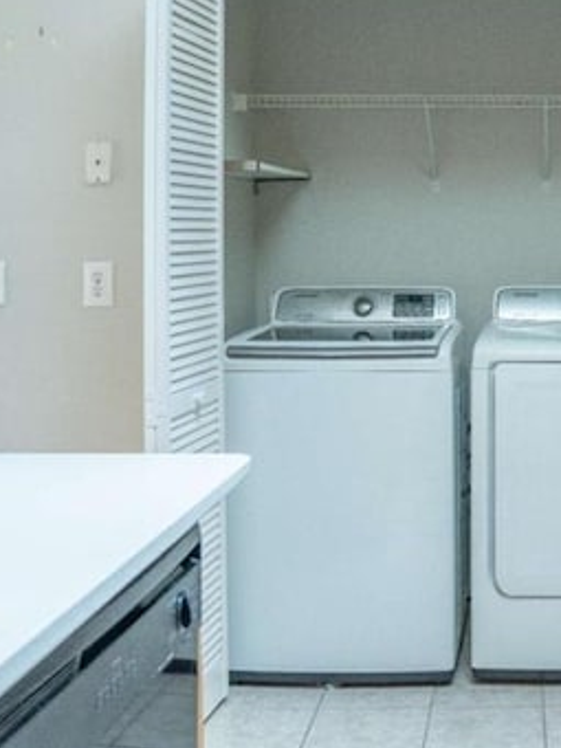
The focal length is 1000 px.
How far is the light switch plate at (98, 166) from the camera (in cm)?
274.2
